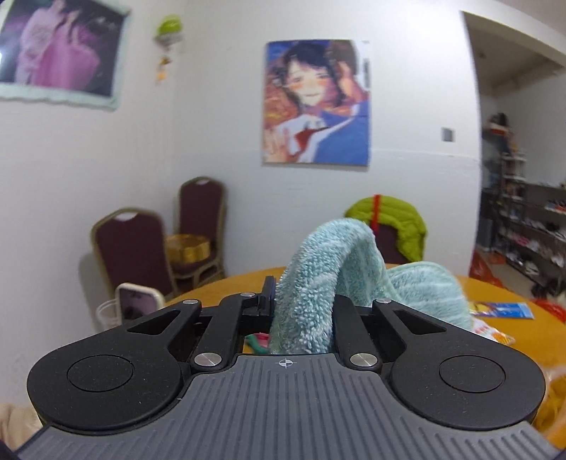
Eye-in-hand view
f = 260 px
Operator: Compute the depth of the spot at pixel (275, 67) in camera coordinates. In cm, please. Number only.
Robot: 153
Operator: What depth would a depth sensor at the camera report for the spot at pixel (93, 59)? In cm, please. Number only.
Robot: 90
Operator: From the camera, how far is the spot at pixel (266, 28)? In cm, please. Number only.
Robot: 148
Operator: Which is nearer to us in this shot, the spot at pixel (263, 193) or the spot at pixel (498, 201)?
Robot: spot at pixel (263, 193)
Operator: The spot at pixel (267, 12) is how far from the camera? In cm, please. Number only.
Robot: 144
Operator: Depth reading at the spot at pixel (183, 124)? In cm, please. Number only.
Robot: 173
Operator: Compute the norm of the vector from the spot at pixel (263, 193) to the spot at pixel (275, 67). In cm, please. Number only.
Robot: 86
